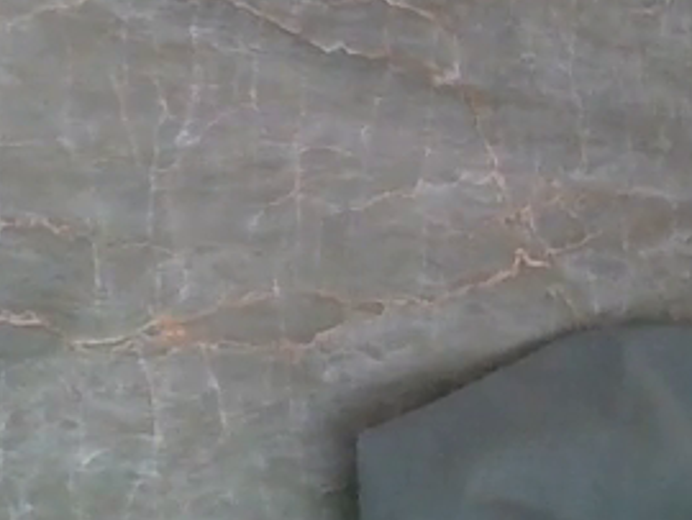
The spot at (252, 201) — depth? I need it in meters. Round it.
About 0.31 meters.
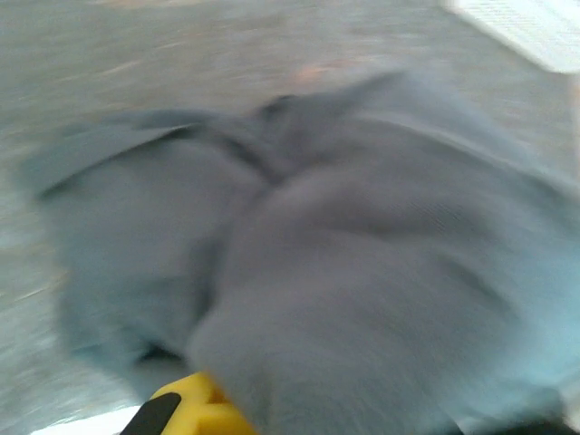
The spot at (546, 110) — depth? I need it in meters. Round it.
About 0.56 meters.
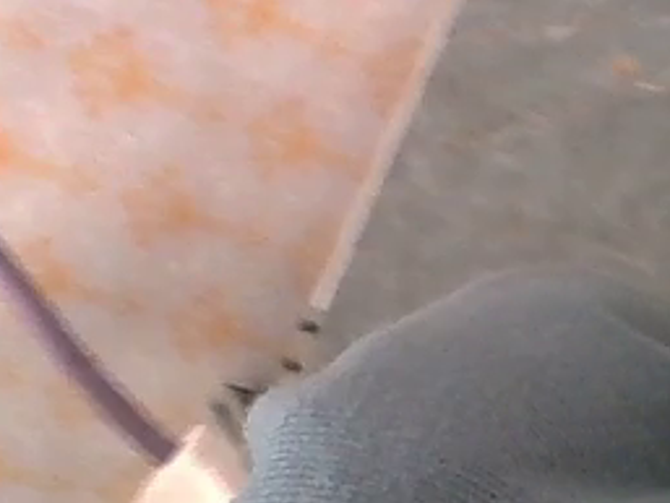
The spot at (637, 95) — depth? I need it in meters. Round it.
About 0.45 meters.
